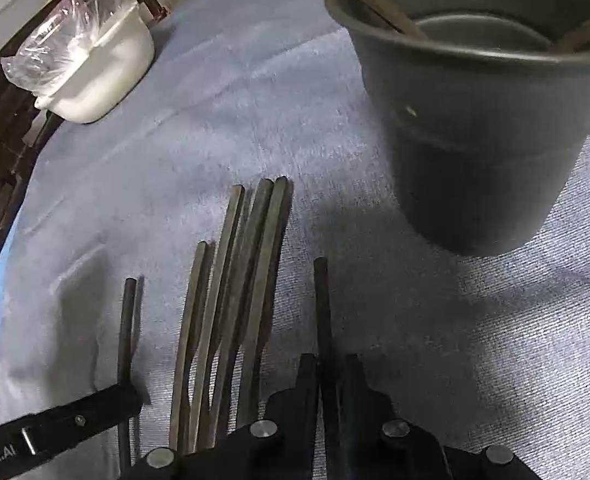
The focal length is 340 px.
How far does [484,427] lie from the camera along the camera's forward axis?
93 millimetres

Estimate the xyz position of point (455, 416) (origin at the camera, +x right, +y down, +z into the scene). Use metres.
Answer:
(0.058, 0.063, 0.099)

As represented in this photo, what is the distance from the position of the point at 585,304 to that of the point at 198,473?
143 mm

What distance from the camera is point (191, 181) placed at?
0.208 metres

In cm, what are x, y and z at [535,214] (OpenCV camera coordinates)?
(7.9, -1.1, 9.1)

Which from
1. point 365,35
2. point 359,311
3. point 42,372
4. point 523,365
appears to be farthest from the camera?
point 42,372

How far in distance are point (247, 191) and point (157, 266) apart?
2.74 inches

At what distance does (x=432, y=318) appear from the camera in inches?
4.67

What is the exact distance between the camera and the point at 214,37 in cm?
30.8

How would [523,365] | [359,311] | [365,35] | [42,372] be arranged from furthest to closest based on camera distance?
[42,372]
[359,311]
[523,365]
[365,35]

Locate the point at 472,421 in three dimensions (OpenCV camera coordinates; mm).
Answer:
(64, 65, 96)

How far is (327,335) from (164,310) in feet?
0.311

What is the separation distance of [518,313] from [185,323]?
0.149 meters

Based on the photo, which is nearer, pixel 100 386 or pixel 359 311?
pixel 359 311

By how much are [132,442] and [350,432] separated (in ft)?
0.470

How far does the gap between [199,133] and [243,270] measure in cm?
12.7

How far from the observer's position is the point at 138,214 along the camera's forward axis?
0.218m

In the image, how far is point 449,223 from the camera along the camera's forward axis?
0.350ft

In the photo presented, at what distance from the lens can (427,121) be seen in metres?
0.069

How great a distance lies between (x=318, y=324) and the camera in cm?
13.6

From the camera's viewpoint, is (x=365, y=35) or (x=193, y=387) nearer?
(x=365, y=35)

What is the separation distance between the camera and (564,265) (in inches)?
4.09

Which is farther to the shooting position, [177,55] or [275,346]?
[177,55]
